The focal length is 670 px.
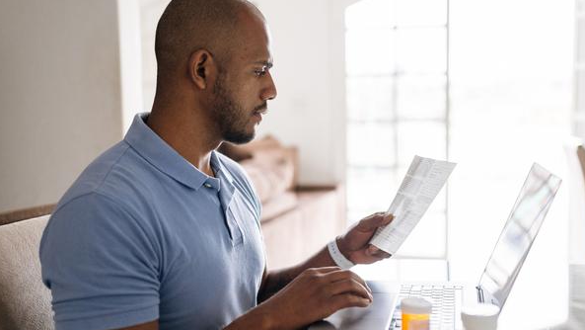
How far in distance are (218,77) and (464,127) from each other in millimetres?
8925

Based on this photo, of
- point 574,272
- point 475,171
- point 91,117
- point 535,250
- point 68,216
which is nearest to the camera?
point 68,216

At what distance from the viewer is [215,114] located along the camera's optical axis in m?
1.27

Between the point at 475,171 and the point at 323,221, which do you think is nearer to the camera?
the point at 323,221

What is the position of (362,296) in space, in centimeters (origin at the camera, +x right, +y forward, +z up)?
(12, 111, -22)

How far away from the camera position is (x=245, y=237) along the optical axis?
1338 millimetres

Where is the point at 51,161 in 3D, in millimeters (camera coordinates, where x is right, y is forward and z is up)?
(-818, 2295, 12)

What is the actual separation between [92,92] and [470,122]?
8.19 metres

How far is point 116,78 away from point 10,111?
1.43 ft

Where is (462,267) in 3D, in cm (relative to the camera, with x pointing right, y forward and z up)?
(41, 162, -25)

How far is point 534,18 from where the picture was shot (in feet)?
29.2

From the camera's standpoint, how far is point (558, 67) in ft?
30.6

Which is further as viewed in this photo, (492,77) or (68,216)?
(492,77)

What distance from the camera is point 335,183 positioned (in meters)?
5.02

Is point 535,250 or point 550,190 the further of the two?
point 535,250

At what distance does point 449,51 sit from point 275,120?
138cm

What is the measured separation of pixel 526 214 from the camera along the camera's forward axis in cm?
124

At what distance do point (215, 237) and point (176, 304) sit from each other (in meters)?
0.14

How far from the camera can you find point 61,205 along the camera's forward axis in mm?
1044

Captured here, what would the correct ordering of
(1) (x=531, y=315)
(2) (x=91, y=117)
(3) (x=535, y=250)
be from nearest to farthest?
(1) (x=531, y=315)
(2) (x=91, y=117)
(3) (x=535, y=250)

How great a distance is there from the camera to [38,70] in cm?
226

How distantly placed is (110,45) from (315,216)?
2.26 m

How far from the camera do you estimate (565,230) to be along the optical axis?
511cm
